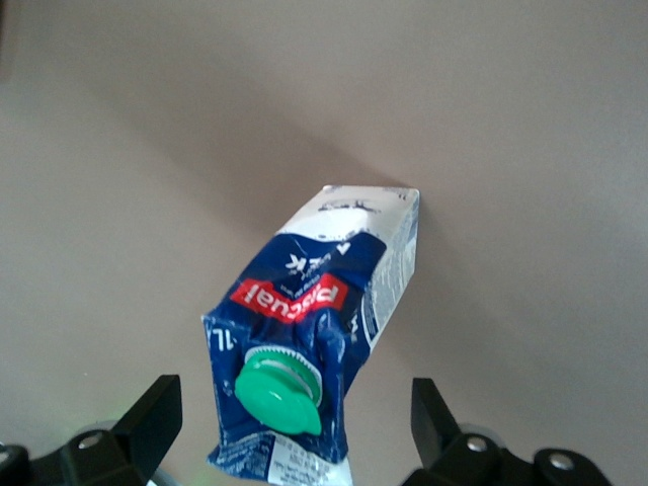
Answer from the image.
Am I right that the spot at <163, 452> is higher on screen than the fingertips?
No.
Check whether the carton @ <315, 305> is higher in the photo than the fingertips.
Yes.
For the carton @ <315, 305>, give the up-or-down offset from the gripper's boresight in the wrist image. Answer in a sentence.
Offset is 39 millimetres up.
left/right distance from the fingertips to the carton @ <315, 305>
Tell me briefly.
Looks like 7 millimetres right.
